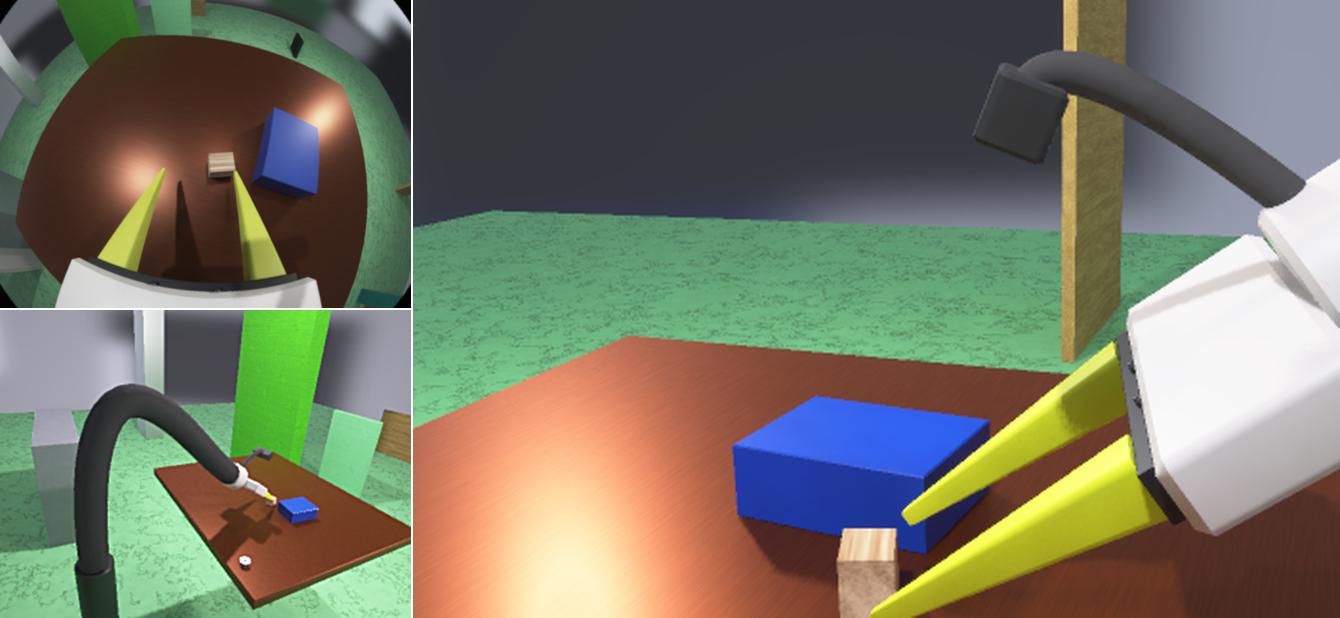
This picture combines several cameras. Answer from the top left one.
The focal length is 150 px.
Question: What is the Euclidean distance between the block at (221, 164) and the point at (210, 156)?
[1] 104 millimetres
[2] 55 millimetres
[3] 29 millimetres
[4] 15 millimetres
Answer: [4] 15 millimetres

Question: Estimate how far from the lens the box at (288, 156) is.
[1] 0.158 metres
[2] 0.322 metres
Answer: [1] 0.158 metres

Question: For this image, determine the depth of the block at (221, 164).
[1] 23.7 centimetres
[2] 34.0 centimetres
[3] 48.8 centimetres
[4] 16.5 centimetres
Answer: [4] 16.5 centimetres

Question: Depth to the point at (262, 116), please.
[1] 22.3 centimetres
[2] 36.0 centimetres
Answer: [1] 22.3 centimetres

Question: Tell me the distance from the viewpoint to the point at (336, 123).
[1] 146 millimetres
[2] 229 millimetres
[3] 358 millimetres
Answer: [2] 229 millimetres

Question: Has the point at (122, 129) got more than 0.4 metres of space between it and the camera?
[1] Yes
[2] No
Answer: [2] No

